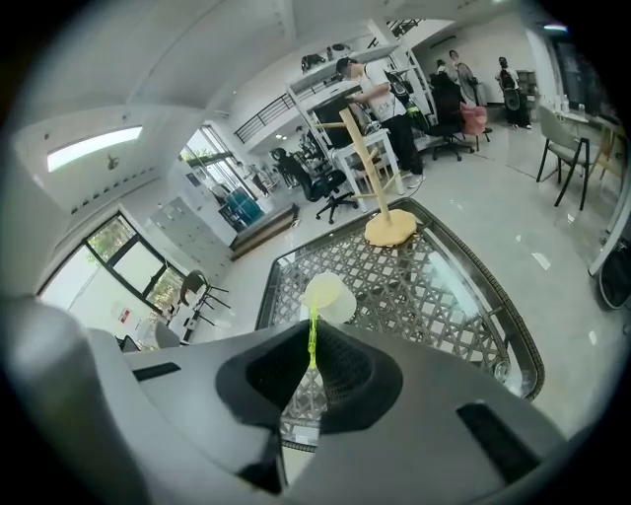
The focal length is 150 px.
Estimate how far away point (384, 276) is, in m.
0.335
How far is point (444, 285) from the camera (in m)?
0.241
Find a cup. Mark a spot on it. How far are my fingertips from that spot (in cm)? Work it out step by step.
Where the fingertips would meet: at (307, 319), depth ≈ 10.7 cm
Cup: at (327, 292), depth ≈ 26.9 cm
Forward = object depth - fingertip depth = 26.9 - 10.7 = 16.2 cm
Right of the fingertips ≈ 2.8 cm
Down from the fingertips ≈ 2.7 cm
Total distance = √(forward² + right² + down²) = √(16.2² + 2.8² + 2.7²) = 16.7 cm
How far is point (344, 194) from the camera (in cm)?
203.4
